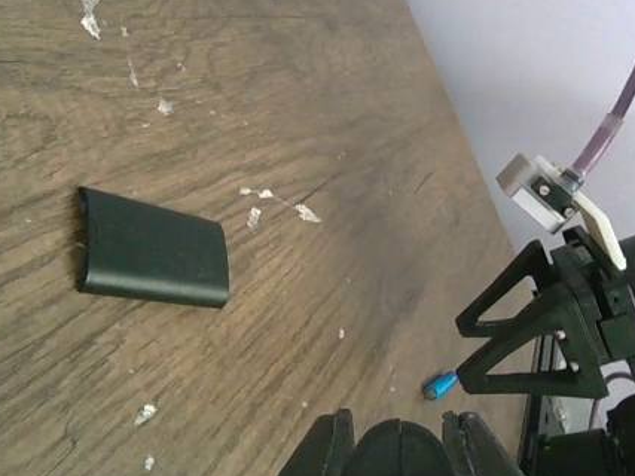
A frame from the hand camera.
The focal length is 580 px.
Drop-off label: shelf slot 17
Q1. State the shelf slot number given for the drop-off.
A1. Slot 17

Q2. What's the real length of the object @ (152, 265), longest dimension? Answer in a sentence.
A2. The real-world length of the object @ (152, 265) comes to approximately 0.059 m.

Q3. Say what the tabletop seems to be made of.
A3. It seems to be made of wood or a wood-look laminate.

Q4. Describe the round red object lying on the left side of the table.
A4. The object on the left side of the table is black and roughly rectangular, not round and red.

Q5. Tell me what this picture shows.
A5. A wrist or gripper camera looks down at a wood-grain surface with a flat black object, a small blue item and scattered whitish flecks, while black mechanical parts show at the bottom and right.

Q6. Range to the object @ (152, 265)? Answer in a sentence.
A6. The object @ (152, 265) lies at roughly 0.217 m from the camera.

Q7. will need to grip the object @ (152, 265), how wide is it
Answer in a sentence.
A7. Measured across, the object @ (152, 265) comes to 0.038 m.

